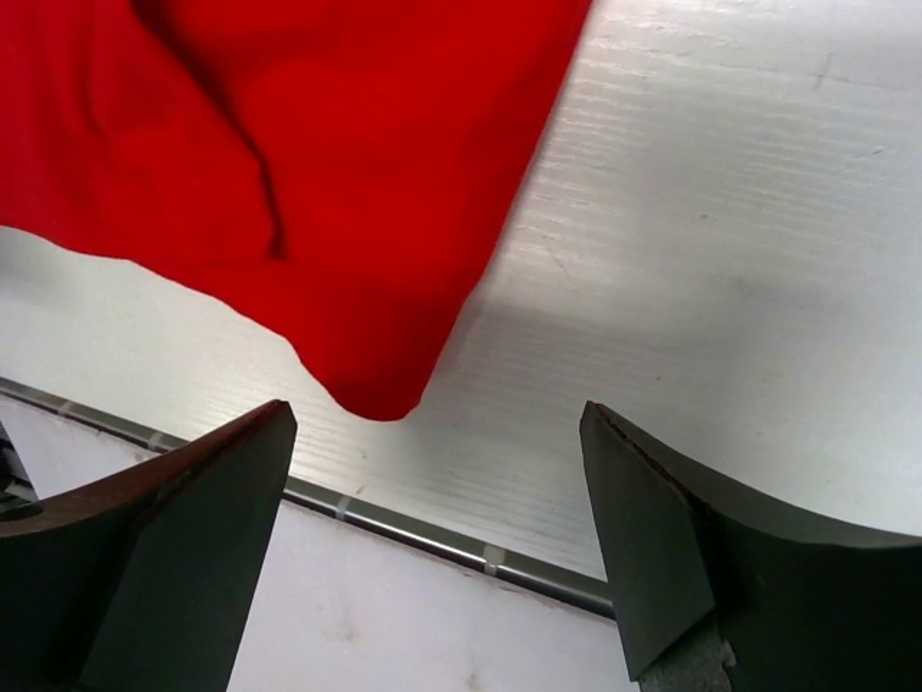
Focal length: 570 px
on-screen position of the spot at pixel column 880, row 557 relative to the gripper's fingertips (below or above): below
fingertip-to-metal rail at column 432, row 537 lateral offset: 5 mm left
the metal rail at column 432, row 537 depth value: 219 mm
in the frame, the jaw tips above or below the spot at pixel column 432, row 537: above
